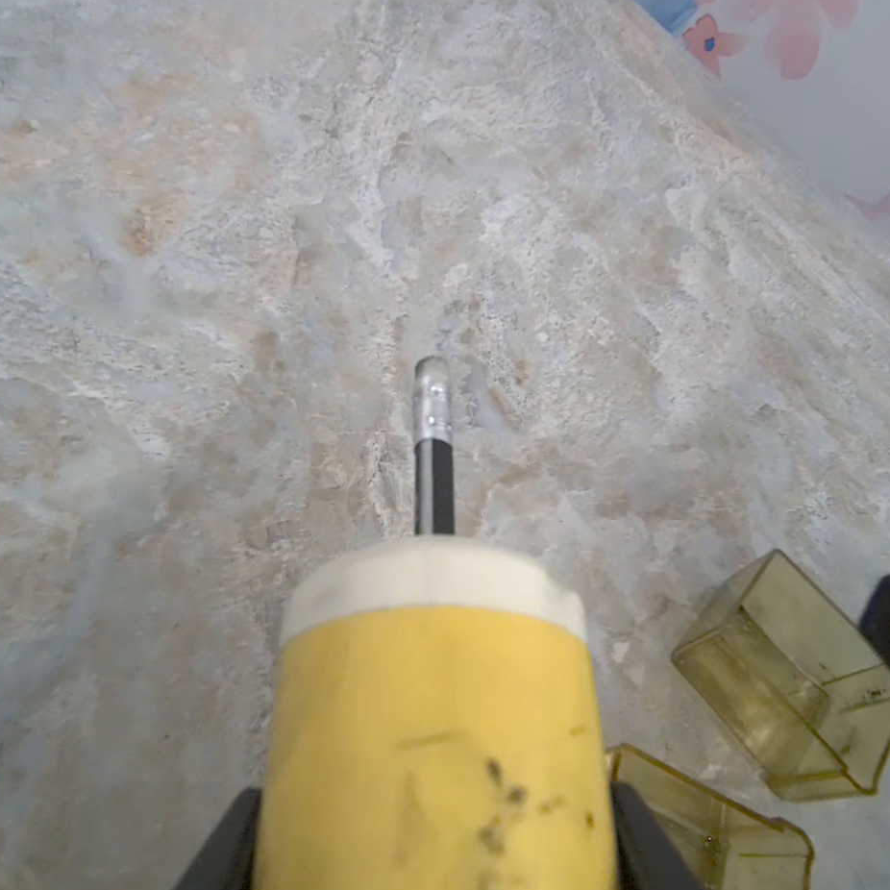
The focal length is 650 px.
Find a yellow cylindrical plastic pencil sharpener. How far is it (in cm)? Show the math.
Position in the image: (432, 717)
Opposite edges: (267, 774), (605, 774)
Apparent span = 605 - 267 = 338 px
Physical span ≈ 4.2 cm
Distance from the camera = focal length · physical span / apparent span = 650 · 4.2 / 338 = 8.1 cm
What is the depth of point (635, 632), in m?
0.23
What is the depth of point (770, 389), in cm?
30.5
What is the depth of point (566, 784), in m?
0.08
